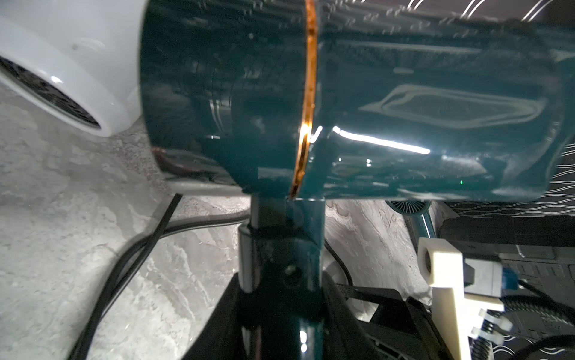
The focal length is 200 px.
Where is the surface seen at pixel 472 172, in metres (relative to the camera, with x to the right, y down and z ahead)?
(0.066, 0.001, 0.070)

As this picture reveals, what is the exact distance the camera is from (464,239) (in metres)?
0.422

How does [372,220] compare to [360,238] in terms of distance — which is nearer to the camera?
[360,238]

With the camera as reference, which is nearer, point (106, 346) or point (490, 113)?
point (490, 113)

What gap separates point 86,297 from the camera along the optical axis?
0.384 feet

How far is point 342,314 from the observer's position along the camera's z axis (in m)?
0.070

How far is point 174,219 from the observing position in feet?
0.497

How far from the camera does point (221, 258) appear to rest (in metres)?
0.167

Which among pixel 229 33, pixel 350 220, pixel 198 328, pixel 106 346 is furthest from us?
pixel 350 220

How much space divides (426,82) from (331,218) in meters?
0.212

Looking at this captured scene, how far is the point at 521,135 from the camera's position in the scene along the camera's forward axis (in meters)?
0.065

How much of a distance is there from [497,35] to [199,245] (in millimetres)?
191

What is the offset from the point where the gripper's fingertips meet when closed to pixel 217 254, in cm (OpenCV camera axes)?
(-5.4, 1.4, 7.0)

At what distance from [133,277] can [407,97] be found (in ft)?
0.577

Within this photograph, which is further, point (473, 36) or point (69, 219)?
point (69, 219)

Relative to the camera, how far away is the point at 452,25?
0.065 meters

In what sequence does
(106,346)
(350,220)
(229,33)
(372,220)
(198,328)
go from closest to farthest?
(229,33)
(106,346)
(198,328)
(350,220)
(372,220)

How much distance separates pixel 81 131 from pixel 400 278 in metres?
0.429

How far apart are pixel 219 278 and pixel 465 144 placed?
17.3 centimetres

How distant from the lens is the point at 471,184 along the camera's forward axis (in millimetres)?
73

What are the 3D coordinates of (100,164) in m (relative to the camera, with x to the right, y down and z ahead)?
(-0.120, -0.003, 0.132)

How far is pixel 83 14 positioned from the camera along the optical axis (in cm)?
9.0

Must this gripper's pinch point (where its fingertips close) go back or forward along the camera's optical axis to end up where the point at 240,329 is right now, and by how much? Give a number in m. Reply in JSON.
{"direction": "back", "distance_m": 0.022}

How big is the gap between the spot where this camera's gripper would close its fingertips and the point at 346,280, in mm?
191

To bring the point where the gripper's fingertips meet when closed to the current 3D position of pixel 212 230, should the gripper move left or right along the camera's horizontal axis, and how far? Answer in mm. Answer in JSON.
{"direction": "left", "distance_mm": 59}

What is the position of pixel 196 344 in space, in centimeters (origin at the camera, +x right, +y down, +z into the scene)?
(-2.7, 5.0, 6.2)
